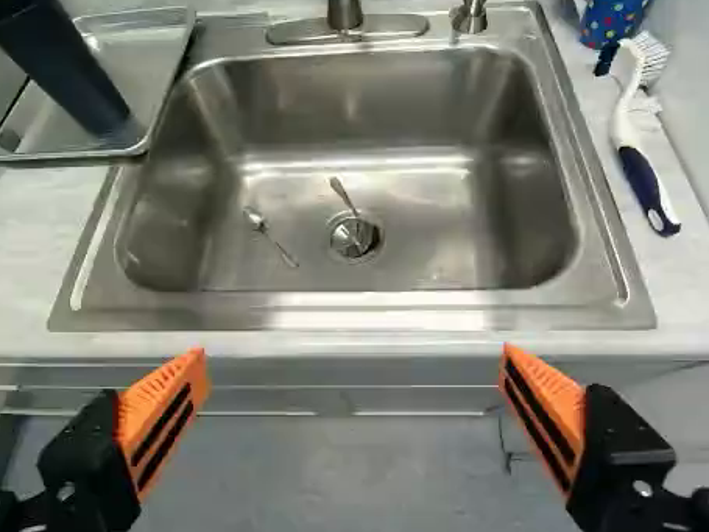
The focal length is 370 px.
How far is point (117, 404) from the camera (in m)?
0.128
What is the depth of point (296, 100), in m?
0.644
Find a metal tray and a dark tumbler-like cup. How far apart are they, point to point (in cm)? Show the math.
Metal tray: at (137, 44), depth ~ 62.1 cm
Dark tumbler-like cup: at (75, 75), depth ~ 45.4 cm
Gap in the image plane ~ 14.0 cm
Depth gap = 62.1 - 45.4 = 16.7 cm
Straight-line distance = sqrt(gap in the image plane**2 + depth gap**2) = sqrt(14.0**2 + 16.7**2) = 21.8 cm
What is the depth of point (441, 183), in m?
0.705
